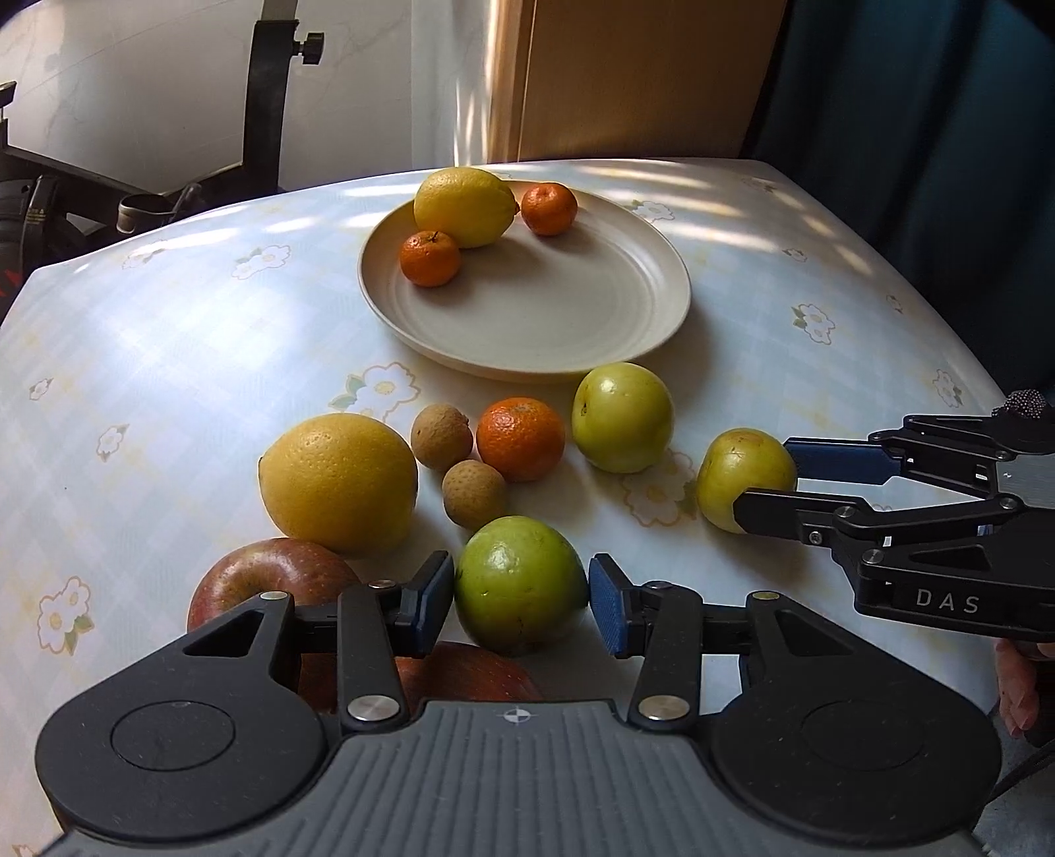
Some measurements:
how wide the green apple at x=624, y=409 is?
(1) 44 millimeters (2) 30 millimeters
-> 1
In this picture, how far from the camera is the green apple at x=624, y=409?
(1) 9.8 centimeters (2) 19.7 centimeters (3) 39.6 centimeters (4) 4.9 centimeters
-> 2
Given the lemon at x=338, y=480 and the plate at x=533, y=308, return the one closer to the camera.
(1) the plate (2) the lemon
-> 2
